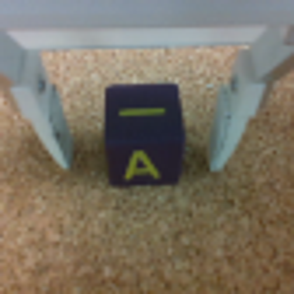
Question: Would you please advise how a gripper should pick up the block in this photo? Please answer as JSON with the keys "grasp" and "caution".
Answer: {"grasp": "close evenly on opposite side faces, then lift straight up", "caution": "keep it centred so that it does not twist or slip"}

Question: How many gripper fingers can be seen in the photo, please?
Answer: Two gripper fingers

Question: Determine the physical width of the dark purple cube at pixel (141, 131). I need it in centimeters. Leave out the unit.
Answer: 3.4

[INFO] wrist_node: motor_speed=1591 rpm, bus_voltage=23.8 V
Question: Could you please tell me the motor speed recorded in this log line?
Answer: The recorded motor speed is 1591 rpm.

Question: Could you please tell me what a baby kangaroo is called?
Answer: A joey

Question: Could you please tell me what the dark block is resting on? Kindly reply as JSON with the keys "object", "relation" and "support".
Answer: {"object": "dark block", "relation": "on", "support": "speckled brown, cork-like surface"}

